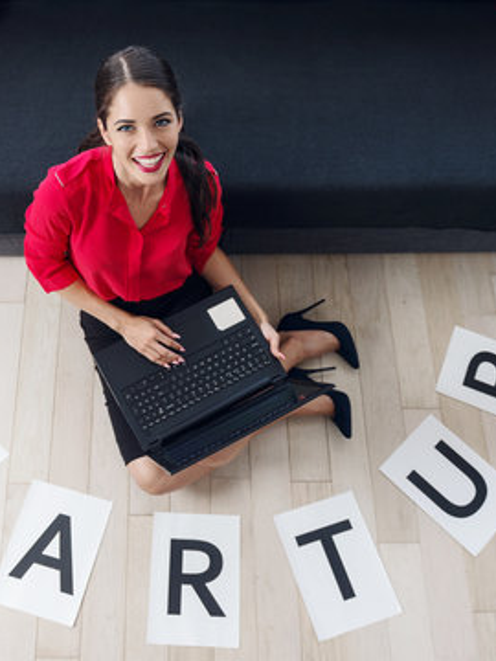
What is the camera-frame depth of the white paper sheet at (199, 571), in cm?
168.7
